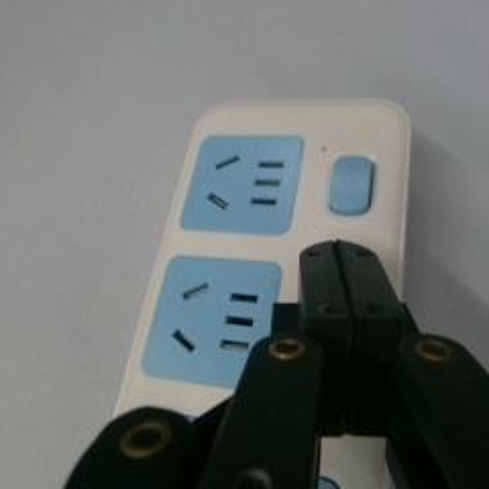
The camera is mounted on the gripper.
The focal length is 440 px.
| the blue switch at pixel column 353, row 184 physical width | 0.5 in. |
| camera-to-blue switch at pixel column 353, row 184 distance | 4.9 in. |
